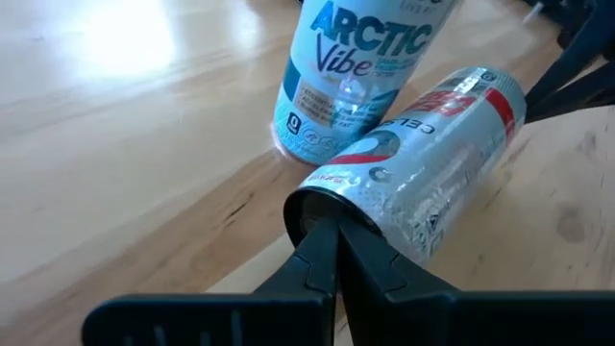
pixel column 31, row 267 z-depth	112 millimetres
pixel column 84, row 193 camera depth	131 millimetres
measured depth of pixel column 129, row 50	187 millimetres
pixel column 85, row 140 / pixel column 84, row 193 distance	29 millimetres
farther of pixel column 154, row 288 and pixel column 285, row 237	Pixel column 285, row 237
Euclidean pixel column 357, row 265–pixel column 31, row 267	119 millimetres
